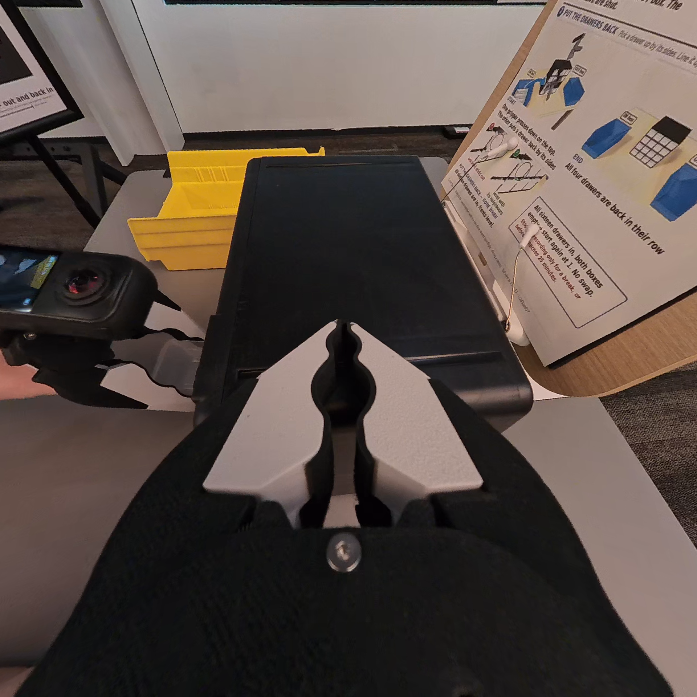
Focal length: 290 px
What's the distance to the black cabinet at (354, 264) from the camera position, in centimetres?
around 18.9 centimetres
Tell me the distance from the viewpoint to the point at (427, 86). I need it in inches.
around 93.5 inches
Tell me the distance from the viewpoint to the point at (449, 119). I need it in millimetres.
around 2576 millimetres
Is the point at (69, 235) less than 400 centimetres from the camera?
yes
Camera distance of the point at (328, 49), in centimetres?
around 213.5 centimetres
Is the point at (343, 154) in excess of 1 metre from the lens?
yes
